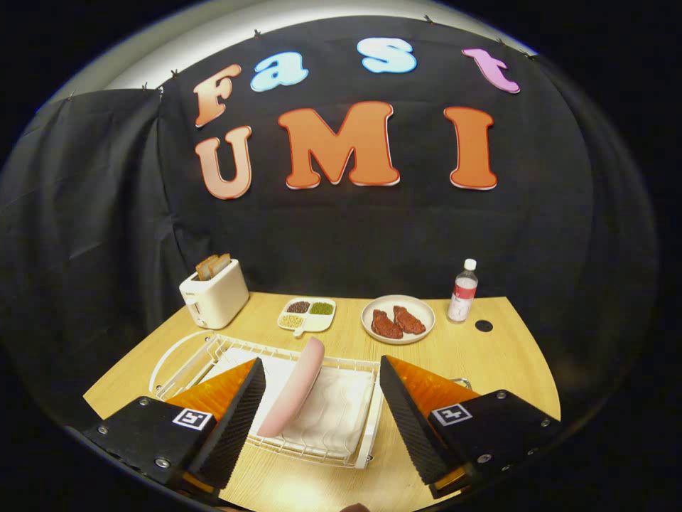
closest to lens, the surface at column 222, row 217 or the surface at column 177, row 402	The surface at column 177, row 402.
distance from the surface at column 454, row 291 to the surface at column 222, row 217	84 cm.
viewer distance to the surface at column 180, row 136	69 cm.
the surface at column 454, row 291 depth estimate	53 cm.
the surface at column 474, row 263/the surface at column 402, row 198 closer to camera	The surface at column 474, row 263.
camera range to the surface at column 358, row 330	57 cm.
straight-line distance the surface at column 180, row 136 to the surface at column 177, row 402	111 cm.
